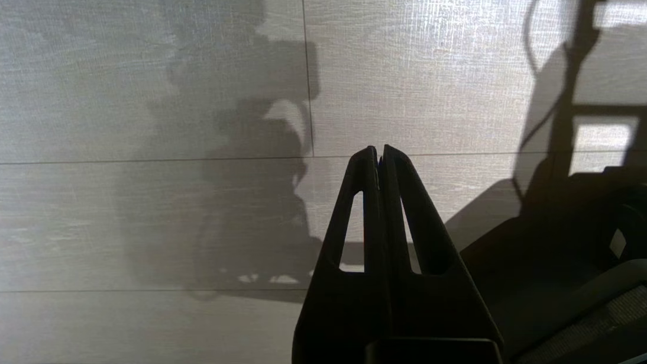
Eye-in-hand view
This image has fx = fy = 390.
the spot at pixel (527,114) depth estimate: 0.41 m
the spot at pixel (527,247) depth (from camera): 0.48 m
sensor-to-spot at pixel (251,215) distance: 0.49 m
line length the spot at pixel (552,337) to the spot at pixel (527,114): 0.23 m
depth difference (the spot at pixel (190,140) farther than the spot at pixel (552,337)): 0.15 m
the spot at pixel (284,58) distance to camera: 0.41 m
